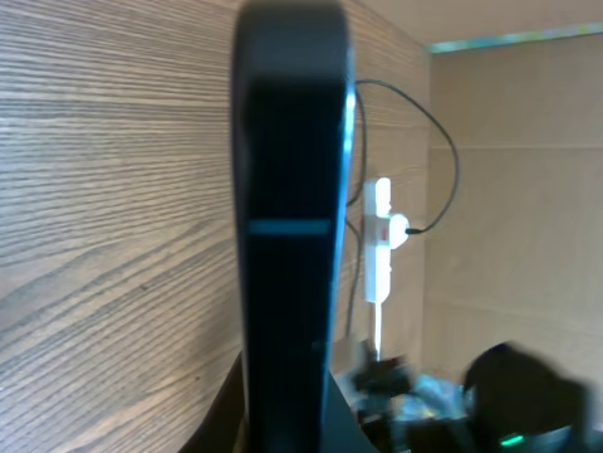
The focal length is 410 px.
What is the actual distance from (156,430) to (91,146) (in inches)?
8.76

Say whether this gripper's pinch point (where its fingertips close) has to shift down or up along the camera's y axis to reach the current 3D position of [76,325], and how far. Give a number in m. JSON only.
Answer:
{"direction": "down", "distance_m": 0.029}

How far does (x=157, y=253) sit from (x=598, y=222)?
888mm

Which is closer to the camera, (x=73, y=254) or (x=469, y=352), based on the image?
(x=73, y=254)

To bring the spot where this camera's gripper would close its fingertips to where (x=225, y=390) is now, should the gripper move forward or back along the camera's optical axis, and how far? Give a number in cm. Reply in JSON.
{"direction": "back", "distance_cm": 2.0}

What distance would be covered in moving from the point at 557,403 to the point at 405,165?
0.631 metres

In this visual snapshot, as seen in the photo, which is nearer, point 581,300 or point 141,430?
point 141,430

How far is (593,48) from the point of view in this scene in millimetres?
788

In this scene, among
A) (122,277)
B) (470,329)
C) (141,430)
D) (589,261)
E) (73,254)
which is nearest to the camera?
(73,254)

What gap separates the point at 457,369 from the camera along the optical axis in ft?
3.411

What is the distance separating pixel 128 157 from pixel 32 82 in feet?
0.240

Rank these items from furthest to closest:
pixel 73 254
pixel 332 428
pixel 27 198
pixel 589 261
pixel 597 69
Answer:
pixel 589 261
pixel 597 69
pixel 73 254
pixel 27 198
pixel 332 428

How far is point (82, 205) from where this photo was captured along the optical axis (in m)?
0.252

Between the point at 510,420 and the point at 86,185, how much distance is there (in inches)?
11.50

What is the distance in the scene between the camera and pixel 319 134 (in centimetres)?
4.4

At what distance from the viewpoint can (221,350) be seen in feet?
1.251

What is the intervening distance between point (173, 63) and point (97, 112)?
79 millimetres

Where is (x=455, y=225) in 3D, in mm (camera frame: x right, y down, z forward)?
(367, -2, 985)

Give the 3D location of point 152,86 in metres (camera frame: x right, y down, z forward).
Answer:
(-0.108, -0.101, 0.292)

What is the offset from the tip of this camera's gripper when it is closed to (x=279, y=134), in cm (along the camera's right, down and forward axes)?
(0.1, -4.4, -5.1)

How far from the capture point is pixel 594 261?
33.54 inches

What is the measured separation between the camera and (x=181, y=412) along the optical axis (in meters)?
0.341

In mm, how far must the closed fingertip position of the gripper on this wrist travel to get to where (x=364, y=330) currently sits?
634

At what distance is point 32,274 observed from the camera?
230 mm

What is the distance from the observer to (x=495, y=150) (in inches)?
35.81

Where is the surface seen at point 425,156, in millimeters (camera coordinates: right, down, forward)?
(286, -162, 952)

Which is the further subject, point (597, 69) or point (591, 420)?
point (597, 69)
